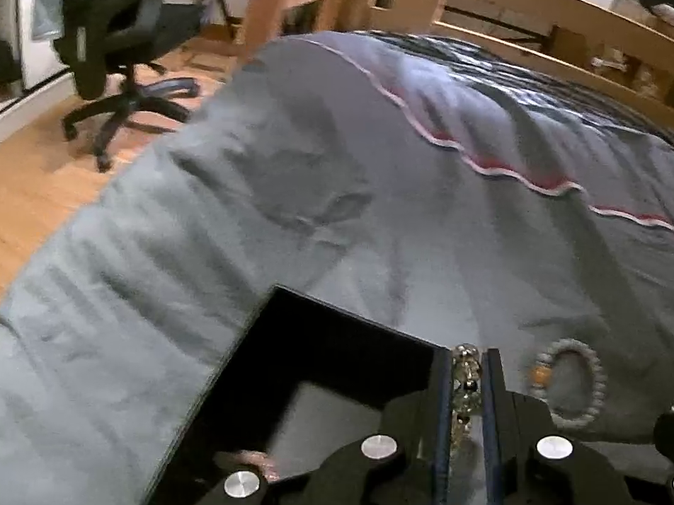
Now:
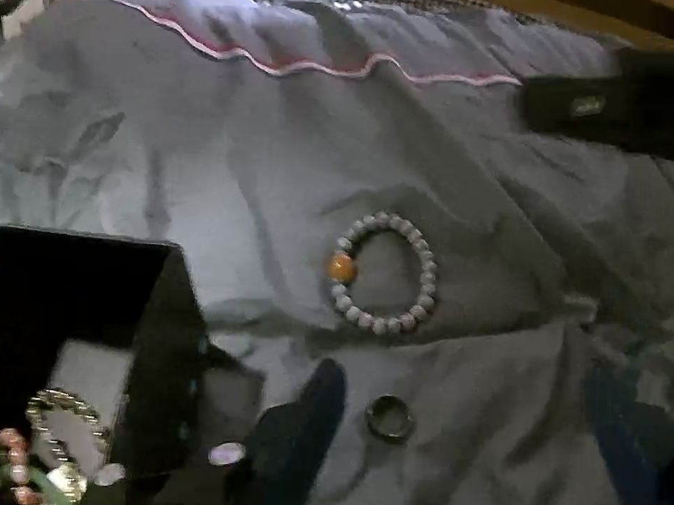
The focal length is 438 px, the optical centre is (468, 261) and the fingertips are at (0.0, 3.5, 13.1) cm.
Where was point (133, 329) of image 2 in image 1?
[388, 397]
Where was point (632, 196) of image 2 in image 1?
out of view
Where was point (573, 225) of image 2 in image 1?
out of view
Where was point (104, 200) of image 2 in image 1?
[350, 269]
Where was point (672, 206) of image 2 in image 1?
out of view
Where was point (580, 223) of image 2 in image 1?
out of view
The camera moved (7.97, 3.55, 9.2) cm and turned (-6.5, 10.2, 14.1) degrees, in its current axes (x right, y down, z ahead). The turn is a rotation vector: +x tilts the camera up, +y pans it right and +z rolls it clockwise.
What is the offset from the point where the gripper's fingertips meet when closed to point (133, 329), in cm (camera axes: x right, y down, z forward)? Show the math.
Match in image 1: (388, 397)
Lens distortion: too large to triangulate
Depth by eye ≈ 16.4 cm
Right of the camera ≈ -16.2 cm
Down from the camera ≈ 3.3 cm
Offset = (right, down, depth) − fingertips = (-16.2, 3.3, 16.4) − (0.0, 3.5, 13.1) = (-16.2, -0.2, 3.3) cm
Between the fingers? no
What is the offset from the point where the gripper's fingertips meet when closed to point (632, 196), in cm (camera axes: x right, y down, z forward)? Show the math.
Match in image 1: out of view, so can't triangulate
Depth by eye ≈ 32.4 cm
Right of the camera ≈ 12.8 cm
Down from the camera ≈ -5.1 cm
Offset = (right, down, depth) − fingertips = (12.8, -5.1, 32.4) − (0.0, 3.5, 13.1) = (12.8, -8.6, 19.3) cm
Between the fingers? no
